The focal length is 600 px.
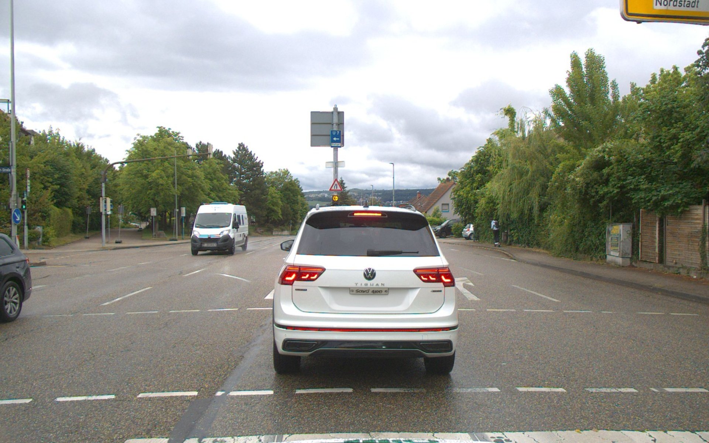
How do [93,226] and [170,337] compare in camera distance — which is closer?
[170,337]

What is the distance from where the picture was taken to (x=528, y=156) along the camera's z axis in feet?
110

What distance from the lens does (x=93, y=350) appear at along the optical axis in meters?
7.30

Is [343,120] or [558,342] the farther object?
[343,120]

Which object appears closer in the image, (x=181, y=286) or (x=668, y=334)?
(x=668, y=334)

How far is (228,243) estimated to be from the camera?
29570mm

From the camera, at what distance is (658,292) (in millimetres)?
14330

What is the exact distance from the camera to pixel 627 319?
32.5 feet

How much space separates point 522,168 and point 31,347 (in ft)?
97.2

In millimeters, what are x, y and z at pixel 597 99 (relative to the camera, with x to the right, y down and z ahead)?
(9363, -4457, 23538)

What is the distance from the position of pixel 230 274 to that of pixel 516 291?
27.3 feet

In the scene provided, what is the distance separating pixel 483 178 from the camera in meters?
47.3

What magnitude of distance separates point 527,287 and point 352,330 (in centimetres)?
1016

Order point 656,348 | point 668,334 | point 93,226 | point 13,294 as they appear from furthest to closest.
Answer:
1. point 93,226
2. point 13,294
3. point 668,334
4. point 656,348

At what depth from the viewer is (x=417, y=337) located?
206 inches

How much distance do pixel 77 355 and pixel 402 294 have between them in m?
4.18

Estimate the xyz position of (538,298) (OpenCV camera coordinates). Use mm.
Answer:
(3671, 1577, 12240)

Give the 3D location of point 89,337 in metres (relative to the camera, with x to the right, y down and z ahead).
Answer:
(-3.73, 1.57, 8.24)

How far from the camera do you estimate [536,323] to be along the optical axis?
9.25 meters

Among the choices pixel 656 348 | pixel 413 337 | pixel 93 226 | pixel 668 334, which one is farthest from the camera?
pixel 93 226

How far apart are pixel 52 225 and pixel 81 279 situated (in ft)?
81.5

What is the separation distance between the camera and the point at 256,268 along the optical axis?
19.8 meters

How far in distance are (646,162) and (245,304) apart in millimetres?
14702
